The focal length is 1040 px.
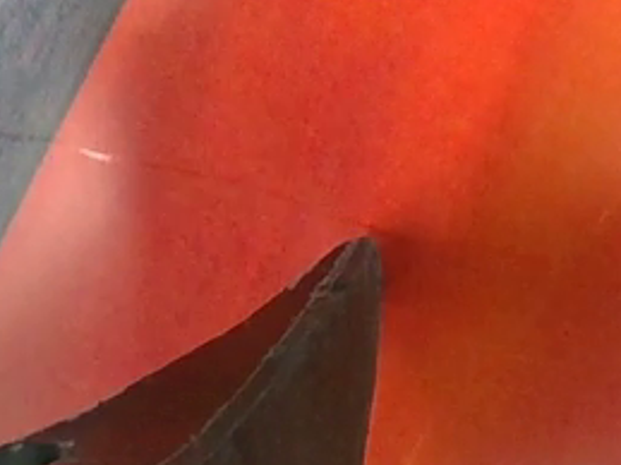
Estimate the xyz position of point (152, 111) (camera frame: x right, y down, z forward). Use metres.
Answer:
(-0.021, -0.017, 0.150)

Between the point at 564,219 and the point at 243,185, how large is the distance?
1.85 inches

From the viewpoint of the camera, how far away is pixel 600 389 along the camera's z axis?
6.18 inches

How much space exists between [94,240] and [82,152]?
0.01 metres

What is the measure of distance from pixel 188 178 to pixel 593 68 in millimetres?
60

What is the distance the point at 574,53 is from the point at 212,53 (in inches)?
2.02

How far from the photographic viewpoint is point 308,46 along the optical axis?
0.482ft

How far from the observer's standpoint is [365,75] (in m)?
0.15

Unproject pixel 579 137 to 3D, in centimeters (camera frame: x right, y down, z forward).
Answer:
(3.9, -1.4, 14.8)

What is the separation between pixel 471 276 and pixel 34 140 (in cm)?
6.4

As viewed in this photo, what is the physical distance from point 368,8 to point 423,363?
53 mm

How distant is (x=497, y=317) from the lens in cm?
15.5

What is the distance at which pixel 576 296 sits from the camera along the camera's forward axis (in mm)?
154

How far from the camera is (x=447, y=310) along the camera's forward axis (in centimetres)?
15.5

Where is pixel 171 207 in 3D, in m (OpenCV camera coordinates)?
(-0.019, -0.004, 0.153)

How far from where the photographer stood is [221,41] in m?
0.15

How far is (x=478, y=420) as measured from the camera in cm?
15.9

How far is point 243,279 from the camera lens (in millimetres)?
155
